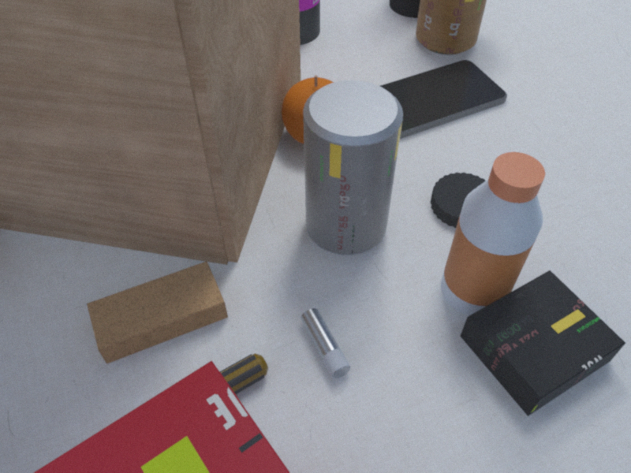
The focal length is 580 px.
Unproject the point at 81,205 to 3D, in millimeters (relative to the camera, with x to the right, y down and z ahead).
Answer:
(-173, -23, 428)

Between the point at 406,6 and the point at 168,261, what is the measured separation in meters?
0.417

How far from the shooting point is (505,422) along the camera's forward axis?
37.2cm

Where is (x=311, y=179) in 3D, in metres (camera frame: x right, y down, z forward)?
(-0.003, -0.040, 0.409)

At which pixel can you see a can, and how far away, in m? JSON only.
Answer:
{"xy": [349, 164], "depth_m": 0.376}

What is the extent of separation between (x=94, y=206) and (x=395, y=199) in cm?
24.1

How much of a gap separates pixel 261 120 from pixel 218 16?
0.449 ft

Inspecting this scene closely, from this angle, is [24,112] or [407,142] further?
[407,142]

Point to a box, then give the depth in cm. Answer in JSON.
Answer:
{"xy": [540, 340], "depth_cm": 37.8}

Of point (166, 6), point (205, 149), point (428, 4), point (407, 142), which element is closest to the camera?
point (166, 6)

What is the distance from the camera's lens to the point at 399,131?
38.0 cm

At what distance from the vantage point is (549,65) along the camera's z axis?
0.616 meters

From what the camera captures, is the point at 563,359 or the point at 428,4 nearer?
the point at 563,359

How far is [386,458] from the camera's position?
35.8 centimetres

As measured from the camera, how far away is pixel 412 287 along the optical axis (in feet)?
1.437

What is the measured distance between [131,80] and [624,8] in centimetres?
62.0

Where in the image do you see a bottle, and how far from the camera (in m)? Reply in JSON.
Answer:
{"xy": [494, 234], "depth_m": 0.354}

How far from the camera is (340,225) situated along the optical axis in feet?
1.396

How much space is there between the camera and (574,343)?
37.7 cm

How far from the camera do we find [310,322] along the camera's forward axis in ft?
1.324
